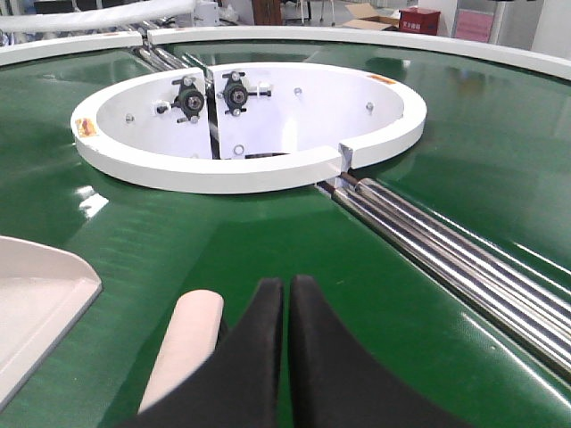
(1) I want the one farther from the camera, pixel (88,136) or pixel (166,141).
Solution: pixel (166,141)
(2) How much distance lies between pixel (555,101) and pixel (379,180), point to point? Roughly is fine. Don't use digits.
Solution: five hundred eighty-nine millimetres
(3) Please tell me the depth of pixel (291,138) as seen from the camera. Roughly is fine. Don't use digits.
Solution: one thousand one hundred thirty-five millimetres
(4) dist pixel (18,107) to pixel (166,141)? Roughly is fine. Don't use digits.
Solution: two hundred ninety-six millimetres
